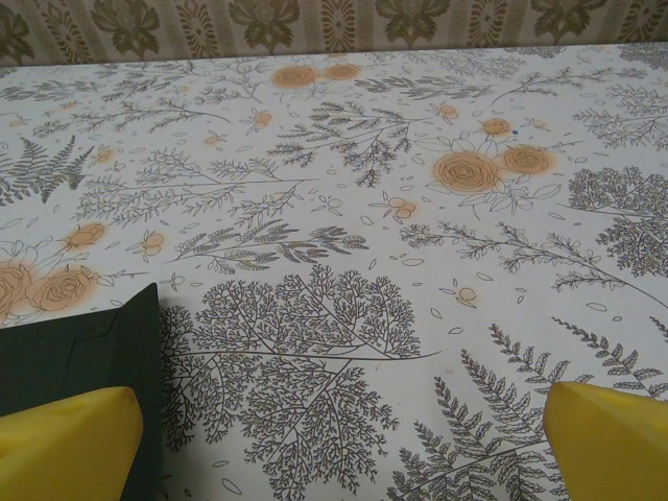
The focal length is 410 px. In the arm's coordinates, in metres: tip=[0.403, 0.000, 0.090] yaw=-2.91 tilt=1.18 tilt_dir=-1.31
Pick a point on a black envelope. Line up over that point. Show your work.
Black envelope: pixel (58, 359)
Spot straight below the gripper: (354, 484)
Gap right in the image ≈ -0.135 m
Gap up in the image ≈ 0.054 m
Image right, in the arm's axes = (cos(yaw), sin(yaw)) = (cos(-2.91), sin(-2.91)) = (-0.973, -0.230)
Image up, in the arm's axes = (-sin(yaw), cos(yaw)) = (0.230, -0.973)
Move = gap right × image right + gap up × image up = -0.135 × (-0.973, -0.230) + 0.054 × (0.230, -0.973) = (0.144, -0.021) m
Goal = tip + move = (0.403, 0.000) + (0.144, -0.021) = (0.547, -0.021) m
Distance to move = √(0.144² + (-0.021)²) = 0.146 m
Already lined up (within 0.02 m)? 0.146 ≥ 0.02, so no
